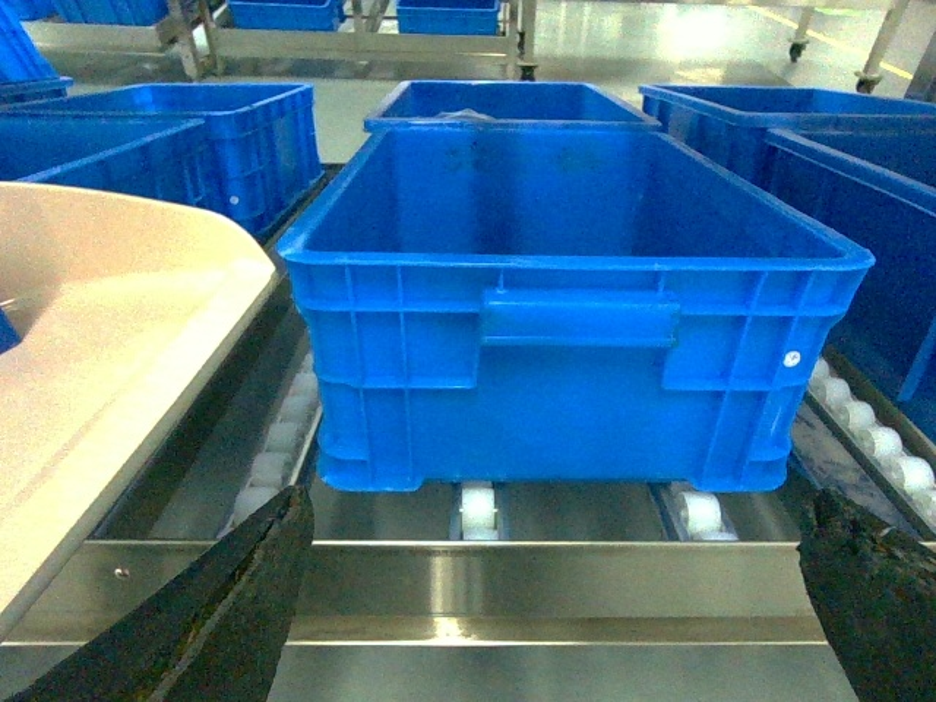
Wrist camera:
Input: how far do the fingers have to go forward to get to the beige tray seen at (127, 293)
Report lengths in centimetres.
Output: 18.0 cm
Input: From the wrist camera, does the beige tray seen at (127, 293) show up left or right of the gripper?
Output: left
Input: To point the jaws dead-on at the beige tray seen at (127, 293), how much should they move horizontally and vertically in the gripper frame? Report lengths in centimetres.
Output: 18.0 cm to the left; 4.1 cm down
